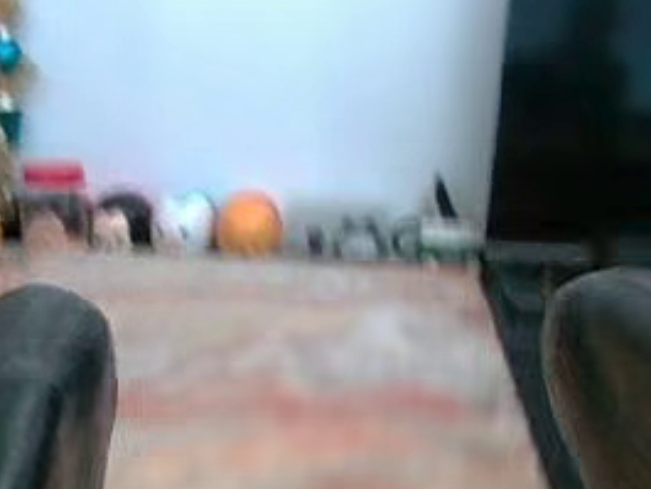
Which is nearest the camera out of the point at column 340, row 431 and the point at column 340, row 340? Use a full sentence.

Between the point at column 340, row 431 and the point at column 340, row 340, the one more in the foreground is the point at column 340, row 431.

